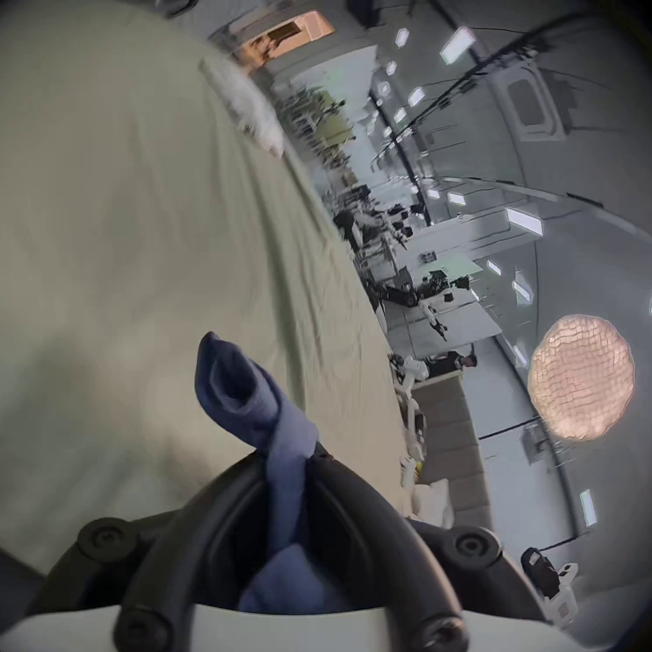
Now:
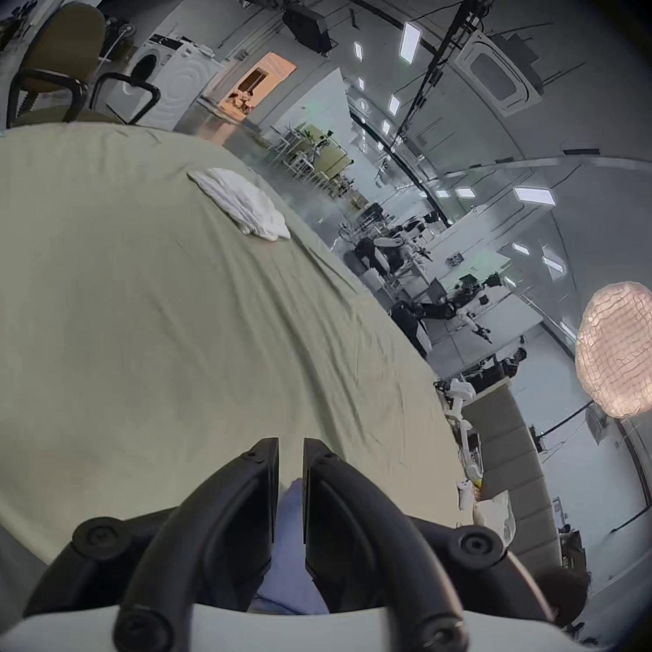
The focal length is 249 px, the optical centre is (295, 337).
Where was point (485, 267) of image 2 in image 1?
[456, 271]
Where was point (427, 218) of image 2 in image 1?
[413, 207]
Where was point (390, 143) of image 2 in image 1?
[398, 132]
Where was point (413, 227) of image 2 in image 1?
[397, 212]
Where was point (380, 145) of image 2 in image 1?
[387, 131]
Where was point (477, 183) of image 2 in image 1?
[471, 194]
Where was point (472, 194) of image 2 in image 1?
[463, 202]
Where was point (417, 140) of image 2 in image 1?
[425, 137]
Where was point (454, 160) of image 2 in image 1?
[455, 167]
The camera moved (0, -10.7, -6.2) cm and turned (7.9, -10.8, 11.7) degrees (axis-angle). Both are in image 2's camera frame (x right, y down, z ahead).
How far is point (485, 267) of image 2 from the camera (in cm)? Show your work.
Match in image 1: (456, 271)
Lens distortion: too large to triangulate
Depth ≈ 328.7 cm
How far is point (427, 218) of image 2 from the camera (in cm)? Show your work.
Match in image 1: (413, 207)
Lens distortion: too large to triangulate
Depth ≈ 345.0 cm
